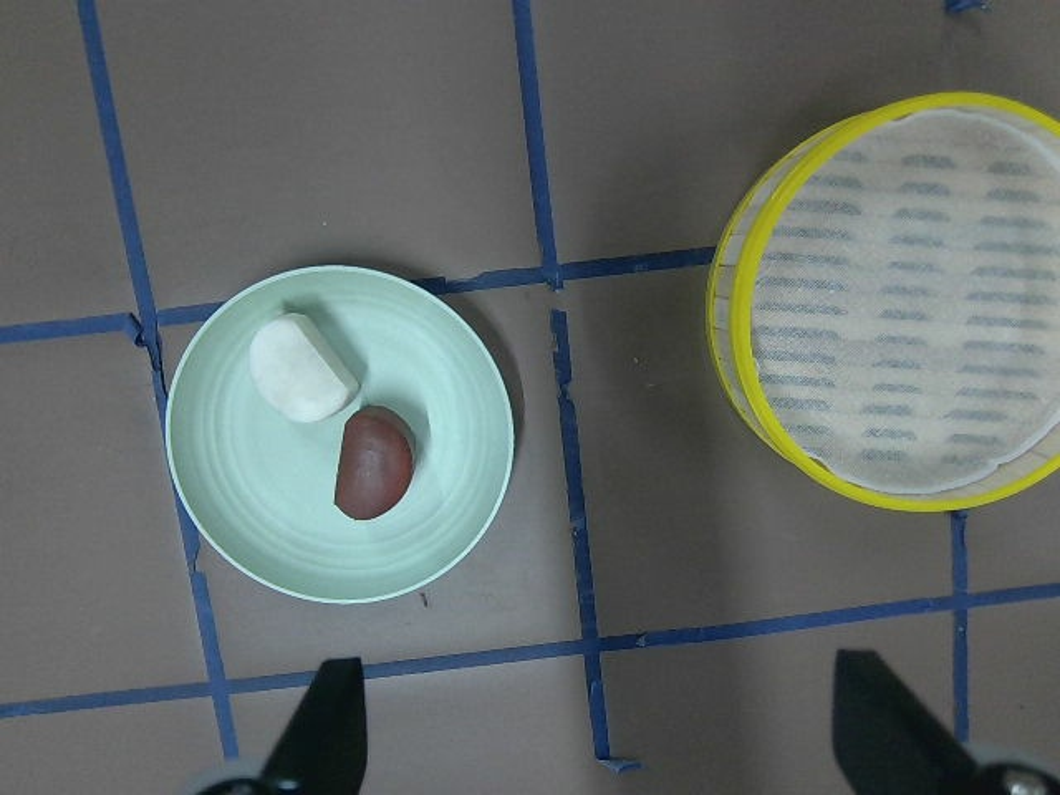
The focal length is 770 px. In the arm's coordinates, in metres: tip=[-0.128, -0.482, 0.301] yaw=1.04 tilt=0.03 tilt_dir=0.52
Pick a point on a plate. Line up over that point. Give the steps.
Plate: pixel (252, 471)
Spot straight below the gripper: (543, 427)
Gap right in the picture ≈ -0.178 m
Gap up in the picture ≈ -0.021 m
Picture right, in the arm's axes = (cos(yaw), sin(yaw)) = (cos(1.04), sin(1.04)) = (0.506, 0.862)
Picture up, in the arm's axes = (-sin(yaw), cos(yaw)) = (-0.862, 0.506)
Move = gap right · picture right + gap up · picture up = -0.178 · (0.506, 0.862) + (-0.021) · (-0.862, 0.506) = (-0.072, -0.164) m
Goal = tip + move = (-0.128, -0.482) + (-0.072, -0.164) = (-0.200, -0.646) m
Distance to move = √((-0.072)² + (-0.164)²) = 0.179 m
Lined up before moving (within 0.02 m)? 0.179 ≥ 0.02, so no
